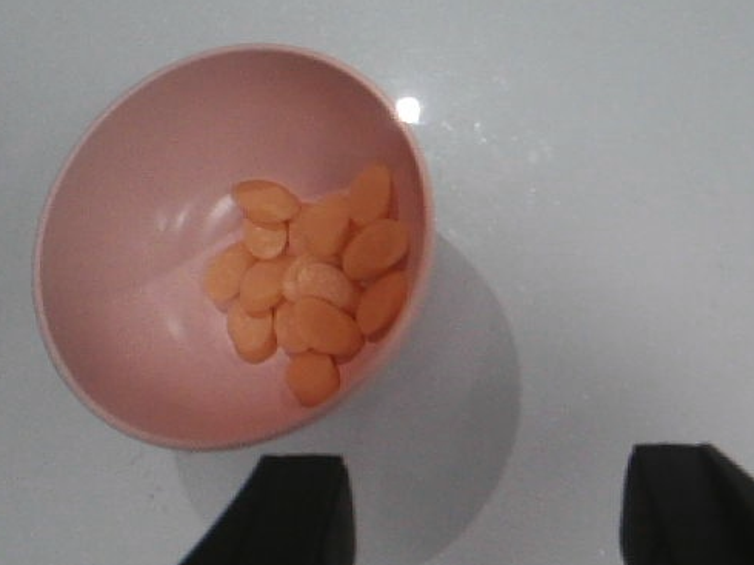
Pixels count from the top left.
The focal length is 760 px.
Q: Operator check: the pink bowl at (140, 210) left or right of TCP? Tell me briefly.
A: Left for the pink bowl.
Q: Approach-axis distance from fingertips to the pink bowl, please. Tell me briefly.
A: 16 centimeters along the approach axis.
